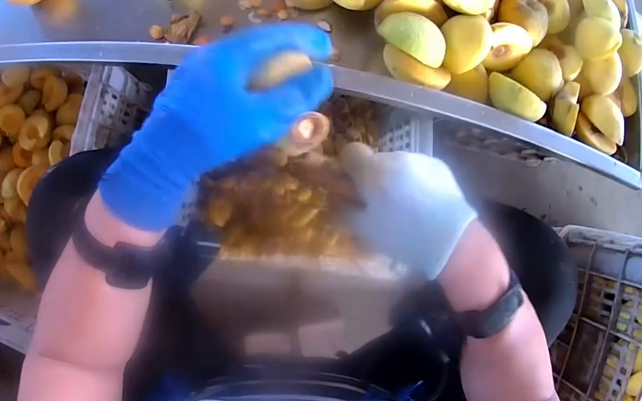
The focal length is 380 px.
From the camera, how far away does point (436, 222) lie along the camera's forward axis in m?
0.256

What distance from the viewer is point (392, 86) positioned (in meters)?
0.329

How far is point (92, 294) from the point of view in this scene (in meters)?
0.227

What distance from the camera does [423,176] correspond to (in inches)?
10.97

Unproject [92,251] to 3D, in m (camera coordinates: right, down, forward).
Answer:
(-0.155, 0.034, 0.223)

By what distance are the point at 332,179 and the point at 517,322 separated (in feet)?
0.624

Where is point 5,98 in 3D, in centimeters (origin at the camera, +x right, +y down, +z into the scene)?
(-60.0, -21.7, 53.1)

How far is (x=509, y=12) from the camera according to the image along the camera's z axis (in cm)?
34.8

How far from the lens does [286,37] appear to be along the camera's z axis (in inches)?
9.52

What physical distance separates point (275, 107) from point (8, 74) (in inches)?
26.89

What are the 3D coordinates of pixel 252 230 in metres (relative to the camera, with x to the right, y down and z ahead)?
(-0.119, 0.052, 0.651)

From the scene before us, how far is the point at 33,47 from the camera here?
28.6cm

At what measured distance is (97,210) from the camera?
220 millimetres

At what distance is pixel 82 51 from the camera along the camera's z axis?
11.50 inches
